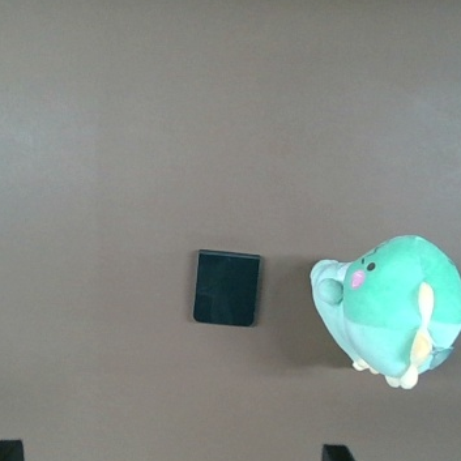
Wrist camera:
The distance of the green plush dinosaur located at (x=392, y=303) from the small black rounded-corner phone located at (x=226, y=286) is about 221 millimeters.
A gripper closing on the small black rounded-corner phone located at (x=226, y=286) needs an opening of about 75 millimeters.
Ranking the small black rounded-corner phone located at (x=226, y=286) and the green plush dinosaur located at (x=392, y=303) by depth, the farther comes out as the small black rounded-corner phone.
